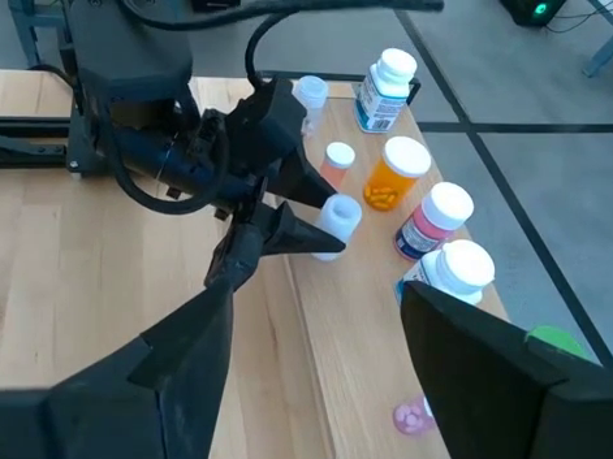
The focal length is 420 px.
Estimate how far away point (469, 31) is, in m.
2.570
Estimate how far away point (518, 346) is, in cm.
6.9
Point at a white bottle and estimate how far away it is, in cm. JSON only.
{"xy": [384, 89], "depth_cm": 44.1}
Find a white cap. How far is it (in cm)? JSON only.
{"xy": [406, 156], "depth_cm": 38.2}
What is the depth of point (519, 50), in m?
2.568
